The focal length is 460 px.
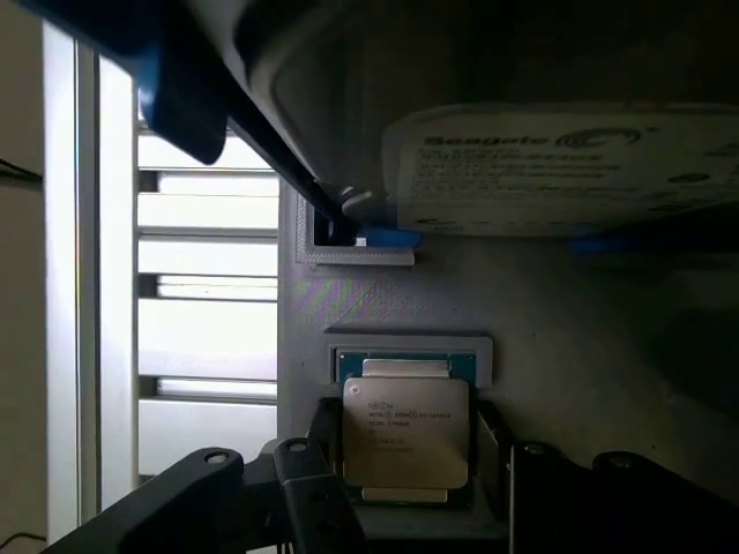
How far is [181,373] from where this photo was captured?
173mm

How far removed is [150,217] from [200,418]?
7.9 centimetres

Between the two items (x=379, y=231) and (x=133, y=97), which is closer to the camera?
(x=379, y=231)

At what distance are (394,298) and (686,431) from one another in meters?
0.112

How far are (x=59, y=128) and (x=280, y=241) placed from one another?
94mm

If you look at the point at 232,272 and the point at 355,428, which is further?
the point at 232,272

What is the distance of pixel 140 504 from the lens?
8.2cm

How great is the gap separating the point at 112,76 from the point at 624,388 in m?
0.219

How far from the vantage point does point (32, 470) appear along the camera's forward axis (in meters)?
1.043

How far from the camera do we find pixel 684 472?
15.8 centimetres

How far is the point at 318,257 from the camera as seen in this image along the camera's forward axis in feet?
0.402

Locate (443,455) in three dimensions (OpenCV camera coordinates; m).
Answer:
(0.024, 0.056, 0.145)

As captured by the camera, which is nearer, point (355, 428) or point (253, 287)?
point (355, 428)

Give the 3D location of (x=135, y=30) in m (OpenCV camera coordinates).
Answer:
(-0.016, -0.017, 0.030)

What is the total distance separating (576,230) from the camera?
5.14 inches

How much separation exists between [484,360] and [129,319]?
132 mm

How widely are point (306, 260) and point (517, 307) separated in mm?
79

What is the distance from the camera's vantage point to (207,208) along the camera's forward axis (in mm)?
170

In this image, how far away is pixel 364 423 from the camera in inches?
5.79

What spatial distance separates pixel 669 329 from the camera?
0.512 feet

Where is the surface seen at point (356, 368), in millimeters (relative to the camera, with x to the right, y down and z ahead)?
(-4, 29, 151)
